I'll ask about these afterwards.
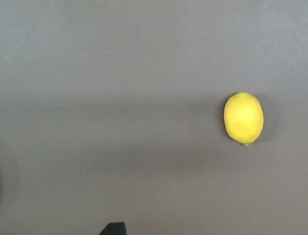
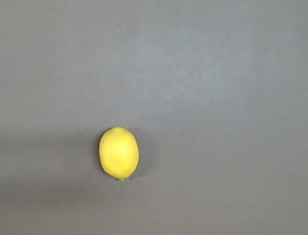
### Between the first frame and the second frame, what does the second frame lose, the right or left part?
Left

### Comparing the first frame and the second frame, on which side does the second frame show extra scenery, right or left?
Right

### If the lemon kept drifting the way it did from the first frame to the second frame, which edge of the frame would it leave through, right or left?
Left

